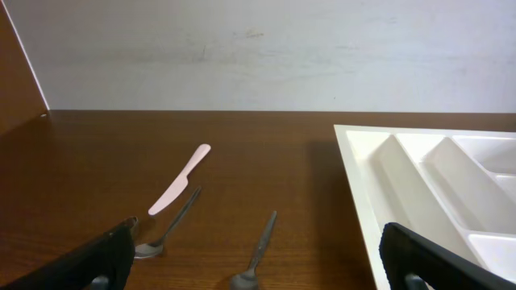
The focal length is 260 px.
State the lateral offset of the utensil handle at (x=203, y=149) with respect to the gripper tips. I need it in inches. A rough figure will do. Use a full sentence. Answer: The arm's lateral step to align the jaws with the utensil handle at (x=203, y=149) is 4 inches left.
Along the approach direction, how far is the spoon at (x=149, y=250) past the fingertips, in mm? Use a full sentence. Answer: Counting only the direction the gripper points, the spoon at (x=149, y=250) is ahead of the jaw tips by 131 millimetres.
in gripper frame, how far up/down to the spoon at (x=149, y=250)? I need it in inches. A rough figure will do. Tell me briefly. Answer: It's 6 inches down.
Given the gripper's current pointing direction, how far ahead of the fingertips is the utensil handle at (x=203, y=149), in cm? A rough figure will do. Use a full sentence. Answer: Looking down the gripper's axis, the fingertips are behind the utensil handle at (x=203, y=149) by 34 centimetres.
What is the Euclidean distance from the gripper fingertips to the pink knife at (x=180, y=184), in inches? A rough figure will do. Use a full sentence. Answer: From the fingertips, the distance to the pink knife at (x=180, y=184) comes to 12 inches.
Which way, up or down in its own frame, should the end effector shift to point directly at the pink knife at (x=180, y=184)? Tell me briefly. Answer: It's down.
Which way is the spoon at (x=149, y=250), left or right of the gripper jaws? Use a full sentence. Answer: The side of the gripper that the spoon at (x=149, y=250) is on is the left.
